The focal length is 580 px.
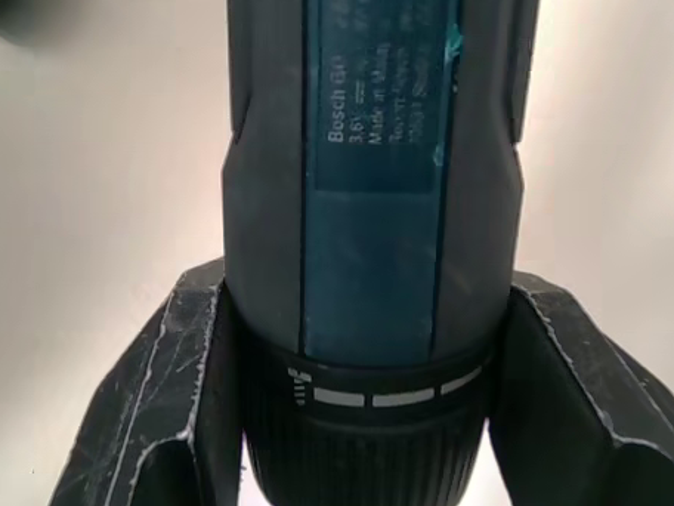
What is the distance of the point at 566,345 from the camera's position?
0.069 metres

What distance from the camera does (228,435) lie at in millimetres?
71

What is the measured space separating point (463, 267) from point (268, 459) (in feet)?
0.132

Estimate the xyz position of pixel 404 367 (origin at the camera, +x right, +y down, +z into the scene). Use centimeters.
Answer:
(0.8, 1.3, 7.0)

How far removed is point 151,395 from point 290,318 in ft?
0.057

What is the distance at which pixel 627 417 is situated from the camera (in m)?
0.062

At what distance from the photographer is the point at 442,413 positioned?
75mm

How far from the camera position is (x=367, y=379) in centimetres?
7.0

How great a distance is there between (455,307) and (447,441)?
0.021m

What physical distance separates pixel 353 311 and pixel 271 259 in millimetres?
11

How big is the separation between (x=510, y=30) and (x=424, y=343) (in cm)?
3.6

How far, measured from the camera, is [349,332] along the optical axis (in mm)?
68

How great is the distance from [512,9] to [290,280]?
3.7 cm

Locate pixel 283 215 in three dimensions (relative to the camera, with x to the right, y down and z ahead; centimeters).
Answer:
(-0.6, -0.4, 6.5)

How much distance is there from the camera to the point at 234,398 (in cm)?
7.8

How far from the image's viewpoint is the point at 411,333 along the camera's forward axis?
0.223 feet

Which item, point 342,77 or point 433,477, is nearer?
point 342,77

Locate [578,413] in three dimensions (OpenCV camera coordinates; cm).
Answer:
(2.6, 1.7, 6.4)

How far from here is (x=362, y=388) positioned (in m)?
0.071

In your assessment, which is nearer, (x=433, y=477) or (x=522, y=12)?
(x=522, y=12)
